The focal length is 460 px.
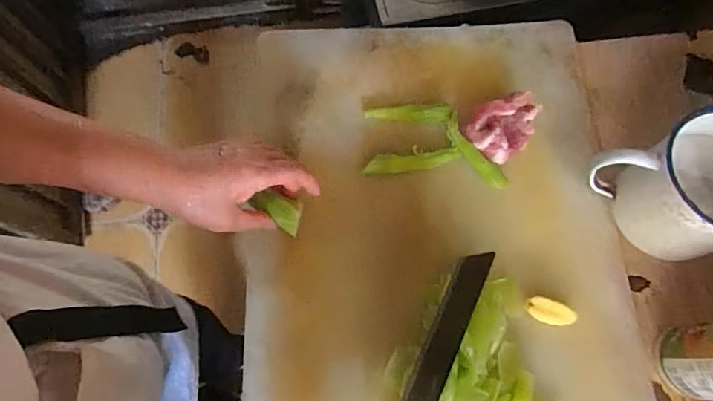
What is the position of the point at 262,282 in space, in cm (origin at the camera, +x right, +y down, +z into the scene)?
(-9.3, 8.1, 45.8)

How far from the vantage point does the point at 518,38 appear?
538mm

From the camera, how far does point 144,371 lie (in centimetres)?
39.8

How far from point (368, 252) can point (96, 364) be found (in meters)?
0.253

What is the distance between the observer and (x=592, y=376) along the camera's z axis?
43.8 centimetres

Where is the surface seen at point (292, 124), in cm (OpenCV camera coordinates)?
(-7.1, -8.4, 51.0)

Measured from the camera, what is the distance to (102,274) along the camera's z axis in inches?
19.04

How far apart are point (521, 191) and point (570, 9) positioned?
0.304 m

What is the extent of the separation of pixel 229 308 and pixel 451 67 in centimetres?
85.5

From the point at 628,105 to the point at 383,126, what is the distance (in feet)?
0.909

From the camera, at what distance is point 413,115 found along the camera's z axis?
500 mm

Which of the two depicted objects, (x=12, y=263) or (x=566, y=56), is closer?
(x=12, y=263)

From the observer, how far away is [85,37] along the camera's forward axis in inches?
54.96

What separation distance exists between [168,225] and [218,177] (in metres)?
0.956

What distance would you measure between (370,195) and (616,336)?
275 millimetres

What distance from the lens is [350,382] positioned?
0.419 metres

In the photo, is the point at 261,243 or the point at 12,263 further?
the point at 261,243

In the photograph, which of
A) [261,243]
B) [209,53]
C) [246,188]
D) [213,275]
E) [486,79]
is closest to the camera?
[246,188]

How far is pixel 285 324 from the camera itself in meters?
0.446

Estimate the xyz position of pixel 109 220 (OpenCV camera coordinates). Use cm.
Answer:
(-64.5, 5.1, 120.3)

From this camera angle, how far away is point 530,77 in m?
0.517

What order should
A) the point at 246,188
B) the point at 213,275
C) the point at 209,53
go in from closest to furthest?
1. the point at 246,188
2. the point at 213,275
3. the point at 209,53

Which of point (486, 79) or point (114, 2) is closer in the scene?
point (486, 79)
